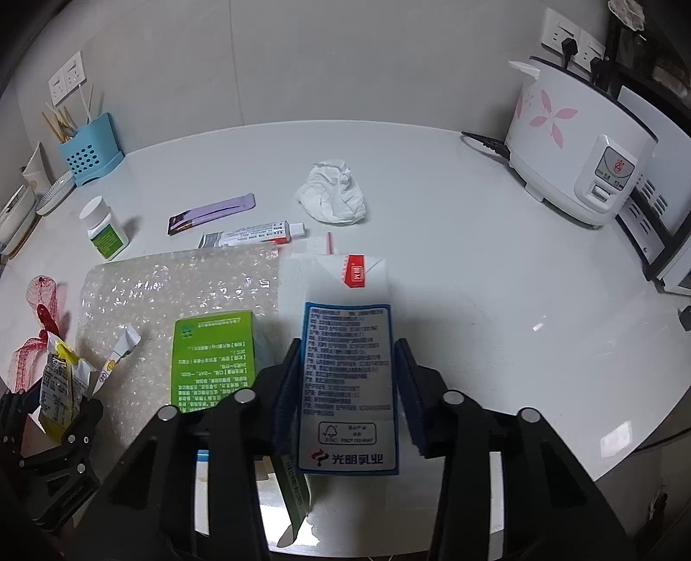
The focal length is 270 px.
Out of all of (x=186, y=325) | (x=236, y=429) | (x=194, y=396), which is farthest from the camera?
(x=186, y=325)

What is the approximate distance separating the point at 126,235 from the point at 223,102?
298mm

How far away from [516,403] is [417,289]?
122 millimetres

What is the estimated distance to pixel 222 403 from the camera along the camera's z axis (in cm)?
7.0

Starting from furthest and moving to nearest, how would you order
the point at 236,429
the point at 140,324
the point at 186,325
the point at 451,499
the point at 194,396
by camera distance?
the point at 140,324
the point at 186,325
the point at 194,396
the point at 236,429
the point at 451,499

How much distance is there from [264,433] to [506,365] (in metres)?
0.179

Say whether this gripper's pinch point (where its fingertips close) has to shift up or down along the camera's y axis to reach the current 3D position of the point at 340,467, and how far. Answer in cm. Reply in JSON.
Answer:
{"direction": "down", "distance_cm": 3.3}

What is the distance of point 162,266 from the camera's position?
0.208 meters

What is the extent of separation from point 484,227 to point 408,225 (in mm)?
89

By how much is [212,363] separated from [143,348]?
4.64 inches

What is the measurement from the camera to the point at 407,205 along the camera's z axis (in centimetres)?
27.2

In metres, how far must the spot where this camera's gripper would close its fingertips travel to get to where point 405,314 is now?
0.078

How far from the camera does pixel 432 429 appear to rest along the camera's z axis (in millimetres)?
67

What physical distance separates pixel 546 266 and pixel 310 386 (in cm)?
27.0

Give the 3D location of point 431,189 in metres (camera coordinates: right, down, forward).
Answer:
(0.093, -0.109, 0.293)

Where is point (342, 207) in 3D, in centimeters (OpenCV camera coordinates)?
(-0.9, -6.5, 23.0)

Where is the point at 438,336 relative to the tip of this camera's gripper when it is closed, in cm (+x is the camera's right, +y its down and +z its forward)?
(6.2, 0.4, 5.6)

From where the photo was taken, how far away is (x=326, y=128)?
15.27 inches

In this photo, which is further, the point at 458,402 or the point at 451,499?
the point at 458,402

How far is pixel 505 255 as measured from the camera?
0.238 m

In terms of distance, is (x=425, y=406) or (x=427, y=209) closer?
(x=425, y=406)

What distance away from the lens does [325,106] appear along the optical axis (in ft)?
1.270

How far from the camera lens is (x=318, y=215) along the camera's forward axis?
9.63 inches

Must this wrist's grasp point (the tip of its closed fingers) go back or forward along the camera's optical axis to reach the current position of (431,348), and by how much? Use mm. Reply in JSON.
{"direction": "forward", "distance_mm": 51}

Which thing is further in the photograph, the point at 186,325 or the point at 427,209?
the point at 427,209

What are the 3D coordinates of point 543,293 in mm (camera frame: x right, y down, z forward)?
(186, 12, 212)

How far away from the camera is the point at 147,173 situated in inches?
12.86
